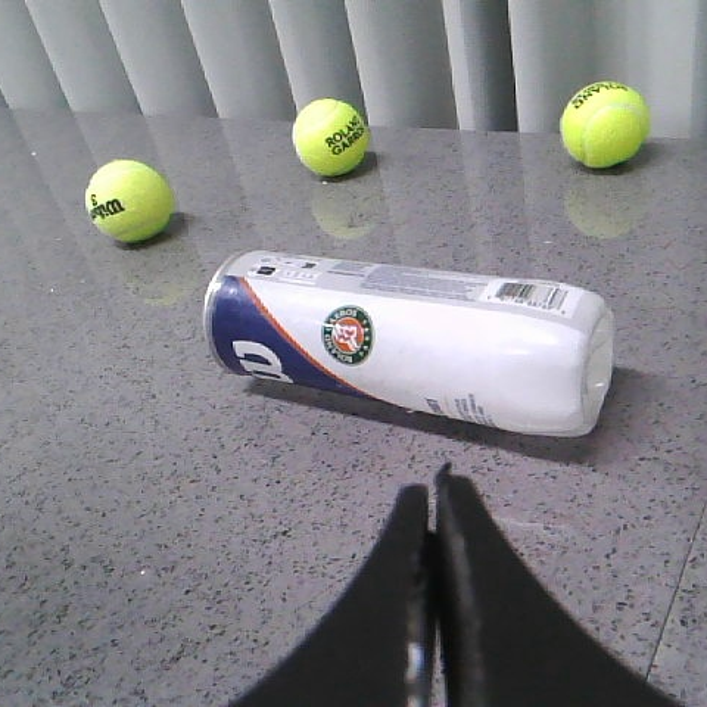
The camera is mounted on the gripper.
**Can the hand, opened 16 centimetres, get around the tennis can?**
yes

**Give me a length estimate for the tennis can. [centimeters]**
20.7

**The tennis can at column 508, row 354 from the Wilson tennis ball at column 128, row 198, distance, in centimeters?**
40.5

